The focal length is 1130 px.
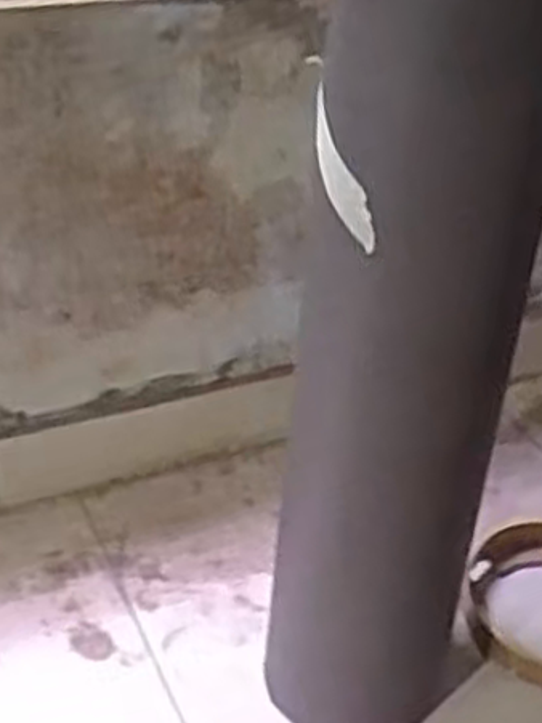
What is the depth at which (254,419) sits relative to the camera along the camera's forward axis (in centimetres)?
202.9

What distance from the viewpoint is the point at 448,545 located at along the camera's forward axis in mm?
1550

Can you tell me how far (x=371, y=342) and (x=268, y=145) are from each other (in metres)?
0.609

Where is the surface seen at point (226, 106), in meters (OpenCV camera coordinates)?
(-0.066, -0.383, 1.684)

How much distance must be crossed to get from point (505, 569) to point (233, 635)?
476mm

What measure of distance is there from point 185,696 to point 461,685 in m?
0.389

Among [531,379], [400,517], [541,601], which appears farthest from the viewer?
[531,379]

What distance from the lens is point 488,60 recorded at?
107.6 cm

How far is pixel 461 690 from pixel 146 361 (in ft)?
2.333

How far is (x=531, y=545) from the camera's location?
1907 millimetres

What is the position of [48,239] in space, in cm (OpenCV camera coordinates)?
(-32.7, -18.1, 167.9)

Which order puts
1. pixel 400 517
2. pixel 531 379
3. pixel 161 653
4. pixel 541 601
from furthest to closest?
pixel 531 379 > pixel 541 601 > pixel 161 653 > pixel 400 517

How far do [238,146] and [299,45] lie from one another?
0.180m

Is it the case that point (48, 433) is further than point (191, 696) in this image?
Yes

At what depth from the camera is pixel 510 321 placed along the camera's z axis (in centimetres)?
137.4

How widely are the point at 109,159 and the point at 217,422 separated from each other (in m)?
0.554

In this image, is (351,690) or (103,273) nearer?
(351,690)

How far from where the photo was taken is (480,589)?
72.70 inches

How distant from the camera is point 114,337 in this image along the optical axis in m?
1.821

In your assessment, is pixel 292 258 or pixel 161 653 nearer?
pixel 161 653

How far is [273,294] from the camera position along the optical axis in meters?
1.924

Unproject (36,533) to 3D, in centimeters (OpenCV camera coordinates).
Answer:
(-37.4, 27.3, 184.6)

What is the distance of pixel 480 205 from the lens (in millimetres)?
1209
